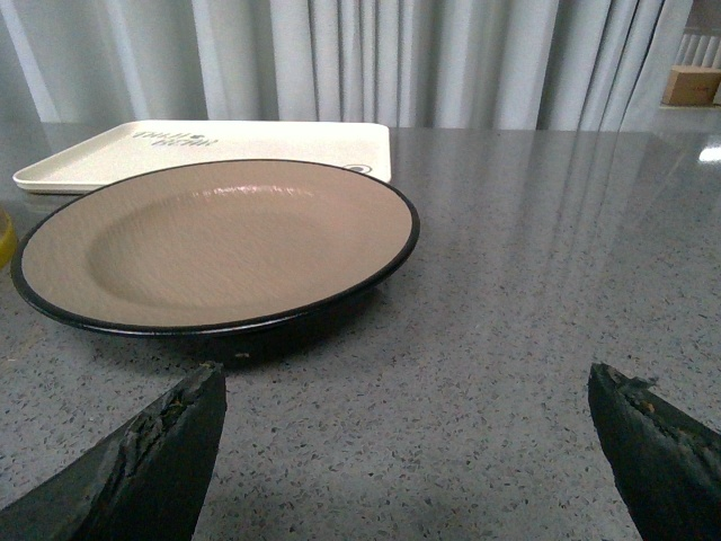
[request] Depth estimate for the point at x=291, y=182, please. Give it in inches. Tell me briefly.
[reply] Roughly 13.7 inches from the viewpoint.
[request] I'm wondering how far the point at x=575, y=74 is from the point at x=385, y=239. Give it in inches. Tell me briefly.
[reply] 22.0 inches or so.
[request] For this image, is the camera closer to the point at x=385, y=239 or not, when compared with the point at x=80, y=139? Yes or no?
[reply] yes
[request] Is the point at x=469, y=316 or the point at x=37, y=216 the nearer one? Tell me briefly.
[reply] The point at x=469, y=316, I think.
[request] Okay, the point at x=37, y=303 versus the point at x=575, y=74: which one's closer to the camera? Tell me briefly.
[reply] The point at x=37, y=303 is closer to the camera.
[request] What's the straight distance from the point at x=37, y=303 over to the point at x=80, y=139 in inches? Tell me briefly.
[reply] I'd say 21.7 inches.
